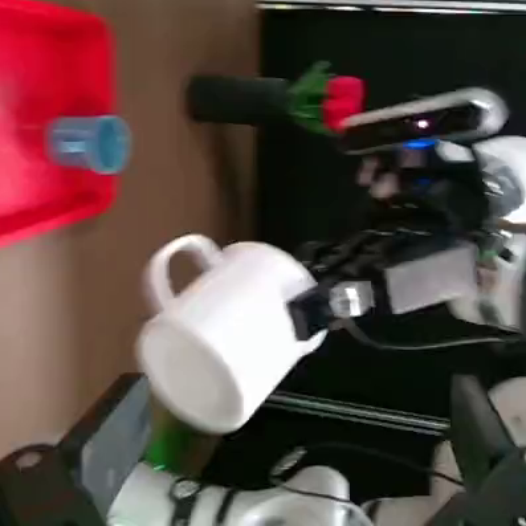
estimated depth of the red tray (mm): 565
true width of the blue cup at (94, 142) (mm): 65
nearer the camera, the blue cup at (94, 142) or the white cup at (220, 346): white cup
